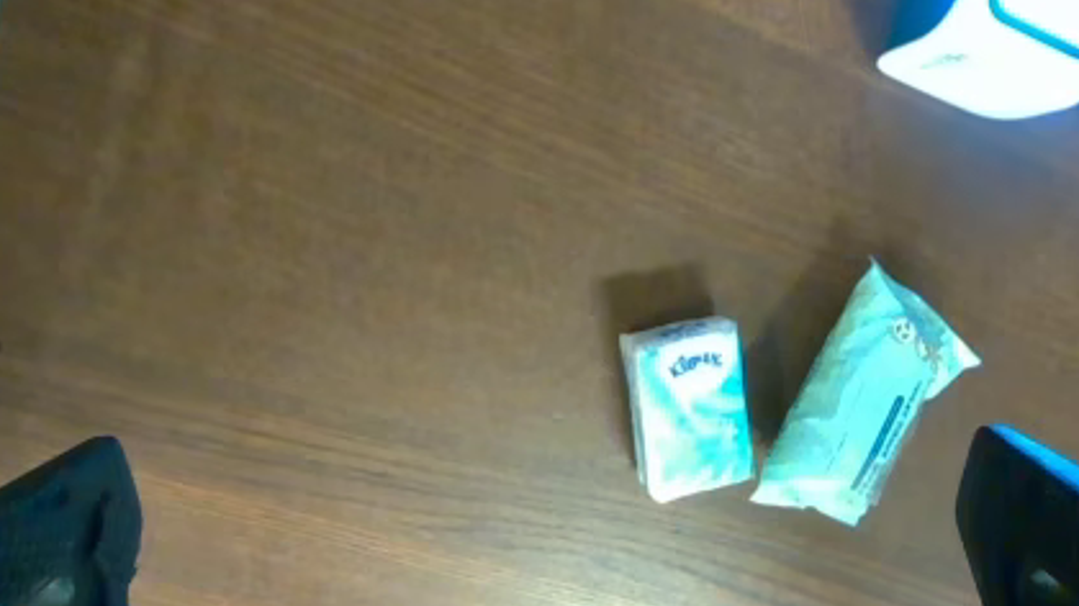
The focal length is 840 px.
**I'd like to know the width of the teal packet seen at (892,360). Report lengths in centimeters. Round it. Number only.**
5

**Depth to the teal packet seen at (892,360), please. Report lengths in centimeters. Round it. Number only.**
40

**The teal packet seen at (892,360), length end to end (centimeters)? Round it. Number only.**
12

